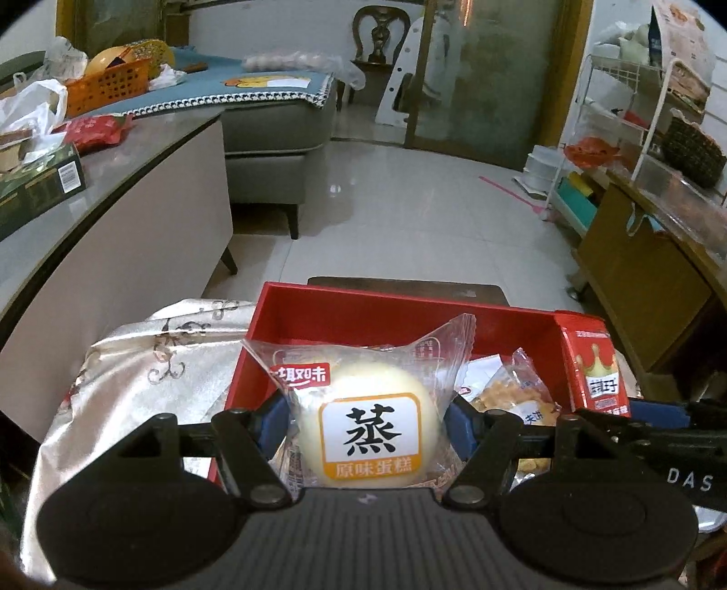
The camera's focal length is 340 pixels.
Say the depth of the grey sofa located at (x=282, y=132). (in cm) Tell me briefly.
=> Estimated at 64.4 cm.
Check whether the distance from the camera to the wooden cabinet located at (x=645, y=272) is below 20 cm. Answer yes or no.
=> no
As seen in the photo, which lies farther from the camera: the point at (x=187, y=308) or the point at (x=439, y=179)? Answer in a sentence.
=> The point at (x=439, y=179) is deeper.
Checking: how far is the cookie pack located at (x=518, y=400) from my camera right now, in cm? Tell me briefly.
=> Approximately 22.9 cm.
